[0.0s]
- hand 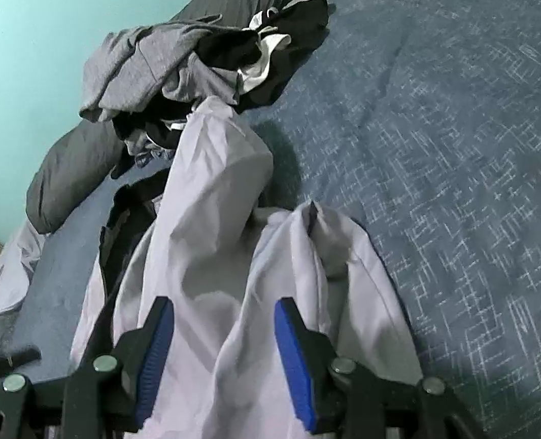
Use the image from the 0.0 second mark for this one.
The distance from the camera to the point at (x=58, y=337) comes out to 46.5 centimetres.
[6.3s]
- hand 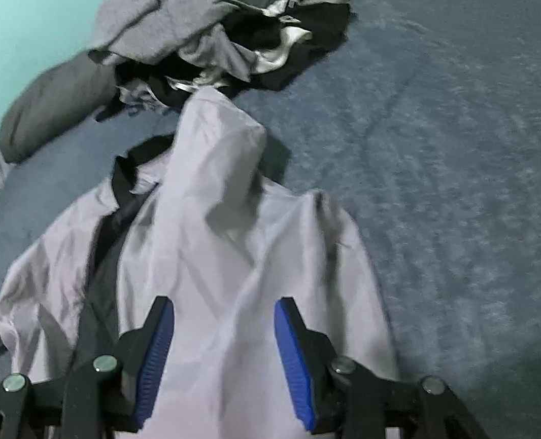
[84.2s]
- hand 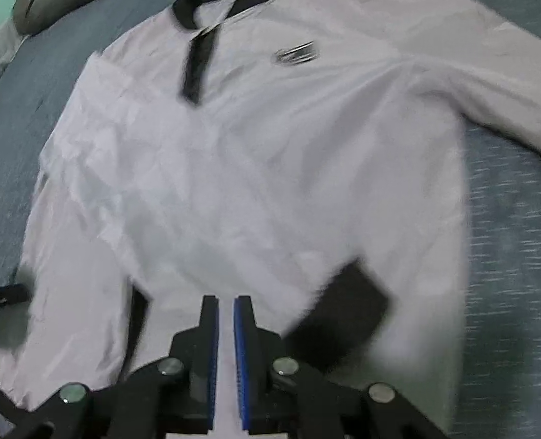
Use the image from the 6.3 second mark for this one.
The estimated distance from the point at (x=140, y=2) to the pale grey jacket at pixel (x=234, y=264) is 49.7 centimetres.
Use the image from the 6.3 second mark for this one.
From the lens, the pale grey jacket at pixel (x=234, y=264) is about 23.0 centimetres away.
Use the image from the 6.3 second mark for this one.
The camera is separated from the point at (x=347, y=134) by 33.0 centimetres.
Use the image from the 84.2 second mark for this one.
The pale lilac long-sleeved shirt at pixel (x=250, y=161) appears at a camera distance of 23.7 centimetres.
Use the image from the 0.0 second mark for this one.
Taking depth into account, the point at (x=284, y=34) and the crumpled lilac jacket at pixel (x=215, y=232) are 42.4 centimetres apart.
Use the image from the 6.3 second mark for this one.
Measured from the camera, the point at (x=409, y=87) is 33.2 centimetres away.
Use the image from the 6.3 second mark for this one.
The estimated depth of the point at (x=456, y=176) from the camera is 24.3 centimetres.
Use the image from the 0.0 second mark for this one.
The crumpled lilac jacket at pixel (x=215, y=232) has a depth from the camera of 21.8 centimetres.
